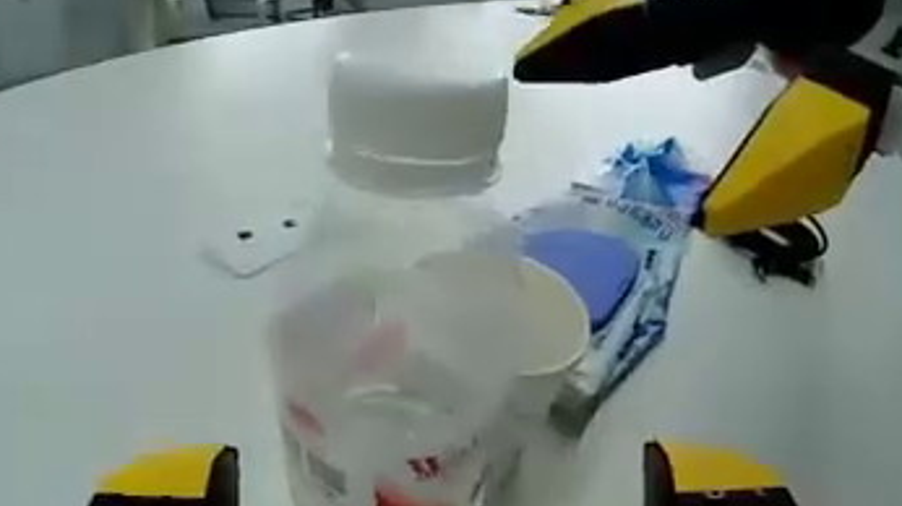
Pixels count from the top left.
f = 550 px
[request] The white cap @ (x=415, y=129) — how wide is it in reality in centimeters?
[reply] 2 centimeters
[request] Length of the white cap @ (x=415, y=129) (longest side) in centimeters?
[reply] 3 centimeters
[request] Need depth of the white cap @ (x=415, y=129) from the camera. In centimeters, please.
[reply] 9 centimeters
